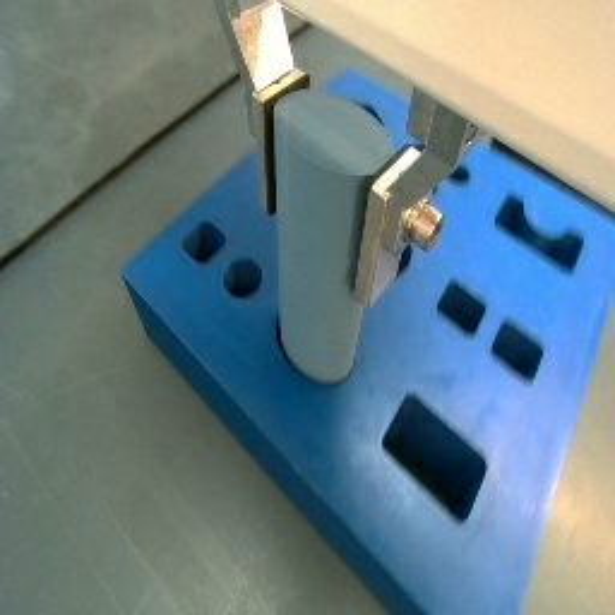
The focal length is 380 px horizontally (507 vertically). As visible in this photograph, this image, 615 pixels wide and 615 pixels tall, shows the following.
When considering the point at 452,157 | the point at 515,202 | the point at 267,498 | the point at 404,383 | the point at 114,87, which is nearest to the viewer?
the point at 452,157

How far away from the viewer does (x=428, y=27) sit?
7.0cm

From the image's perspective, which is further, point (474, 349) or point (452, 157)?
point (474, 349)

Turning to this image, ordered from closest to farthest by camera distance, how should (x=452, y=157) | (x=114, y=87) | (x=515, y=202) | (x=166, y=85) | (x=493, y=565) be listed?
1. (x=452, y=157)
2. (x=493, y=565)
3. (x=515, y=202)
4. (x=114, y=87)
5. (x=166, y=85)

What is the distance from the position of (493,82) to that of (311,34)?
446 mm

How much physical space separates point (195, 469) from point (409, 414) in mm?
124

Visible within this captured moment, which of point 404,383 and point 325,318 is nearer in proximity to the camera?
point 325,318

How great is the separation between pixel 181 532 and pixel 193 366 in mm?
68

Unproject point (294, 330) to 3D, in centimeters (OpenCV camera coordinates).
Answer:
(-0.3, 0.7, 17.0)

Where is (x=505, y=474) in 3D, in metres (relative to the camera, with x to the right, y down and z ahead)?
(0.094, 0.056, 0.171)

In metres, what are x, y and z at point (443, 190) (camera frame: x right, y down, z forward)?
(0.098, -0.061, 0.257)

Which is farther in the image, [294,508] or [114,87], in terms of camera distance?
[114,87]

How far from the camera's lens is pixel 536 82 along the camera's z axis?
62mm

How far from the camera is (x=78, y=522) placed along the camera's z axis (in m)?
0.205

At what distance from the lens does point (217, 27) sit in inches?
15.14

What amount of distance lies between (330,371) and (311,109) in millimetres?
91

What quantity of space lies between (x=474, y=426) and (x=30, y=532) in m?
0.237

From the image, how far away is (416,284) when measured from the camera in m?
0.219

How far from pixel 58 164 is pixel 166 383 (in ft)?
0.572

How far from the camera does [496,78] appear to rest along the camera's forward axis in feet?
0.213

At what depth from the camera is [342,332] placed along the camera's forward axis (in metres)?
0.164

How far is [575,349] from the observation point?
202 mm

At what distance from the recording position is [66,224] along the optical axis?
305 mm
